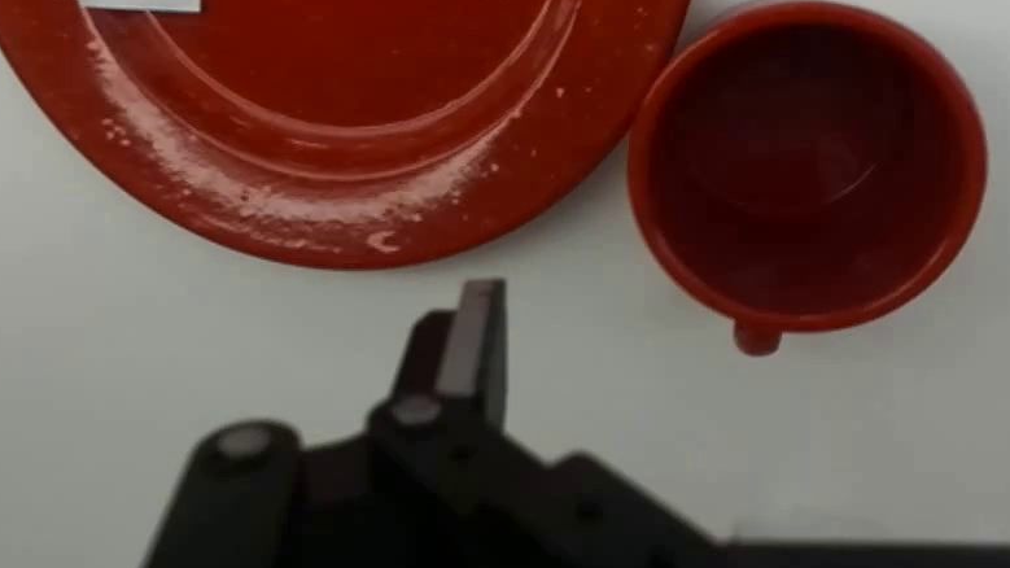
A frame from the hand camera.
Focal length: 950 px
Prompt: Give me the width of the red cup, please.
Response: The span of the red cup from edge to edge is 9.5 cm.

